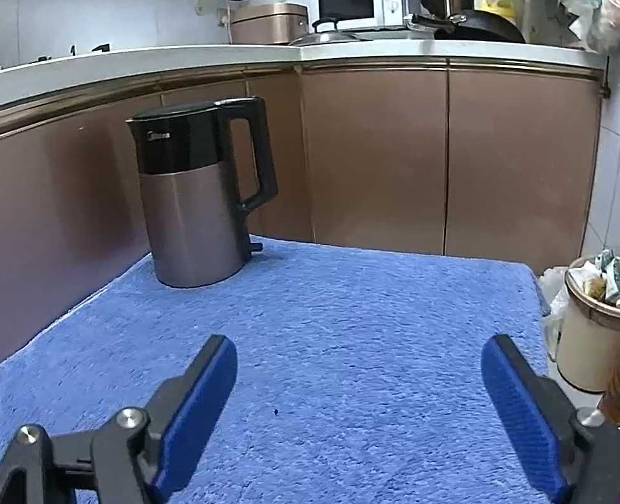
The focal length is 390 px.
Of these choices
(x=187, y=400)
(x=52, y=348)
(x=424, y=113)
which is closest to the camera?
(x=187, y=400)

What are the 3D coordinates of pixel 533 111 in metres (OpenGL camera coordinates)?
(0.605, 0.386, -0.882)

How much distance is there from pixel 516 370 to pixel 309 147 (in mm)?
1171

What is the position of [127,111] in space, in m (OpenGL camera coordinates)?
(-0.305, 0.221, -0.553)

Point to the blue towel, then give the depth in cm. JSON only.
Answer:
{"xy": [303, 376], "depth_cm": 35.1}

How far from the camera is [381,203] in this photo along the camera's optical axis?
1.189 m

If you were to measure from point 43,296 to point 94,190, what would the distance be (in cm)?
17.6

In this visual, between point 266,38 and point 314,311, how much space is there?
126.7cm

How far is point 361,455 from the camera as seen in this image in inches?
10.37

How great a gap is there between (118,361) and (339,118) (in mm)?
953

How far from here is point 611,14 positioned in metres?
0.521

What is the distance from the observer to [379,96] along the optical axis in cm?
104.5

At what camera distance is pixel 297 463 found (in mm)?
264

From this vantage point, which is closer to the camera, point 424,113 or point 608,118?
point 608,118

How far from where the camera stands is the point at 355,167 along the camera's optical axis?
1.171m

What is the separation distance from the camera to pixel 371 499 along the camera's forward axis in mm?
227

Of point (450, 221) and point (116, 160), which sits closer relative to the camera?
point (116, 160)

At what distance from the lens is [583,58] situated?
73.9cm
